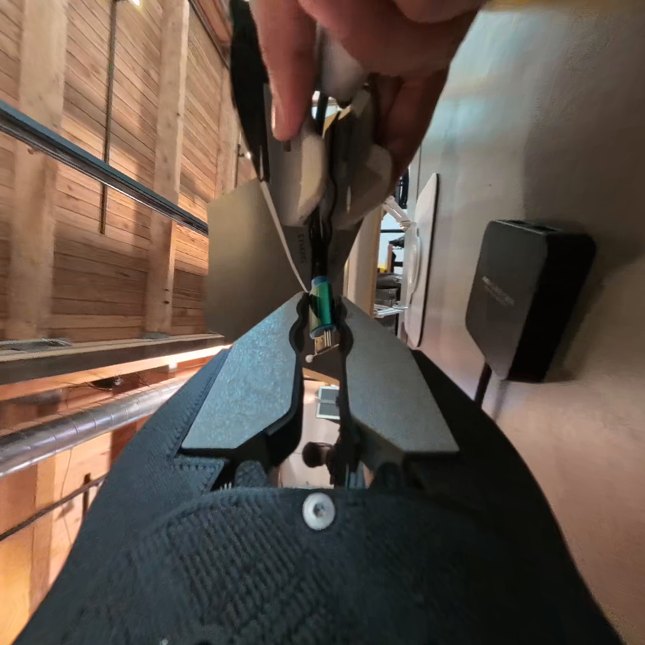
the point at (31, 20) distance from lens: 196.7 cm
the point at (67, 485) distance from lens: 247.2 cm
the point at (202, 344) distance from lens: 335.4 cm
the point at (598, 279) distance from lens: 8.5 cm
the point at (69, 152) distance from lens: 194.0 cm
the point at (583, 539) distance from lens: 8.3 cm
